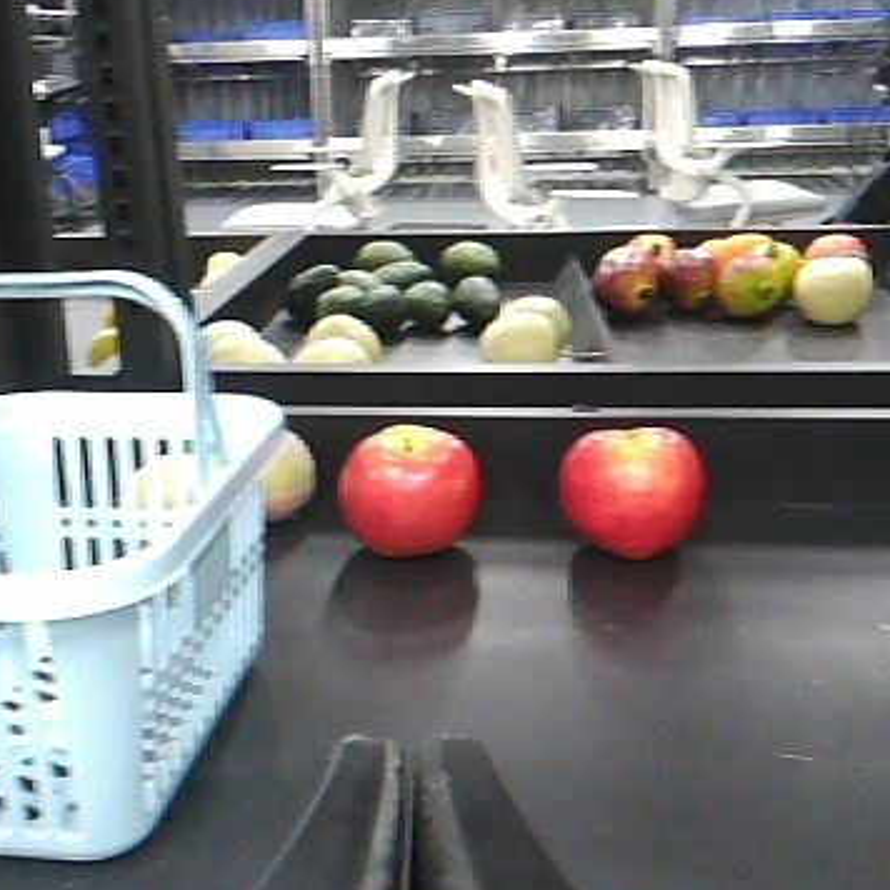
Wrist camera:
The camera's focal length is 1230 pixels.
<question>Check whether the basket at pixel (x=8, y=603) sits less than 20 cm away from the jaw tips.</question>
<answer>no</answer>
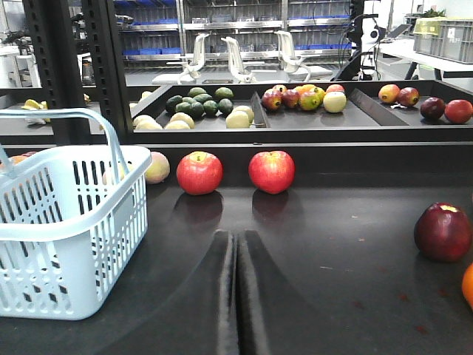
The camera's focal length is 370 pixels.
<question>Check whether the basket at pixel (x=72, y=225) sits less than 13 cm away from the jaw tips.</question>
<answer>no</answer>
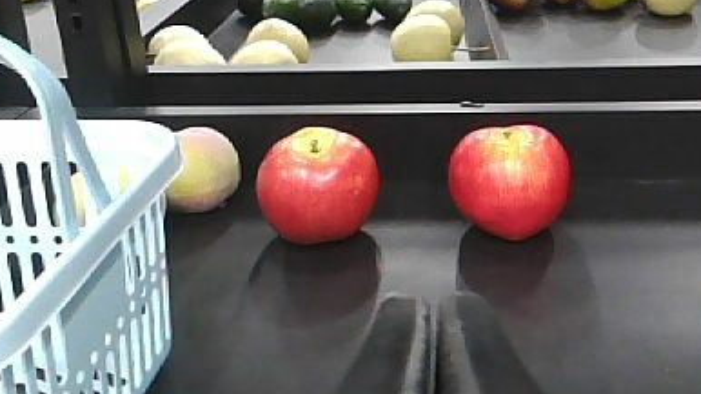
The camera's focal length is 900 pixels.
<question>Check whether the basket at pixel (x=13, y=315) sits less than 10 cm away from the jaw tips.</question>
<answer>no</answer>
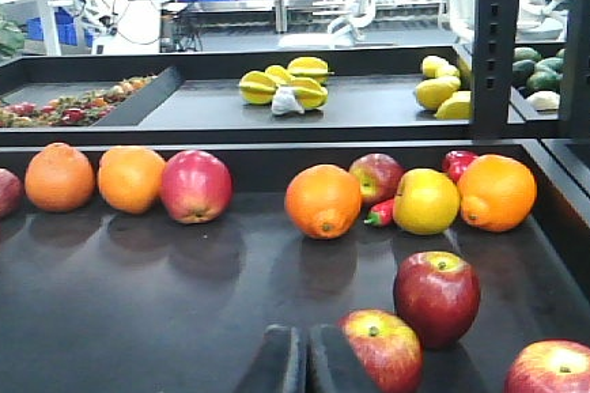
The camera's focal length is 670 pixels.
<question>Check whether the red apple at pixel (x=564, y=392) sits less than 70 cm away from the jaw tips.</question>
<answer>yes</answer>
